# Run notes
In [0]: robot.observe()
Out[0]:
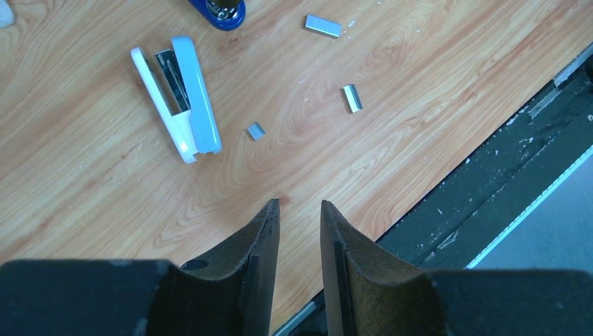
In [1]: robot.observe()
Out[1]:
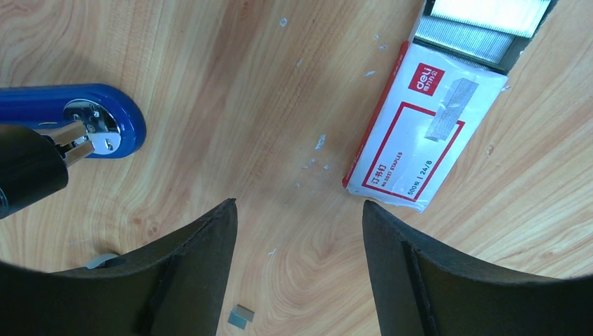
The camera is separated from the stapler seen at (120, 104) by 13.9cm.
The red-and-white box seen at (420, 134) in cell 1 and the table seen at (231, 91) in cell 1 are 8.4cm apart.
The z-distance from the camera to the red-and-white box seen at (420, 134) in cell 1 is 12.3cm.
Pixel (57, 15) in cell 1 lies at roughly 12.8cm from the camera.
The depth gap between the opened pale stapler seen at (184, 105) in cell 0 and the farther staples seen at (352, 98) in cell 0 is 6.1cm.
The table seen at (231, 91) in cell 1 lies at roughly 13.6cm from the camera.
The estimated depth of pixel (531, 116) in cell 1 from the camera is 12.5cm.
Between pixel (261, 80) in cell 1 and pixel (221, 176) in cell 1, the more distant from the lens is pixel (221, 176) in cell 1.
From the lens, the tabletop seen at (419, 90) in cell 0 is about 34.3cm away.
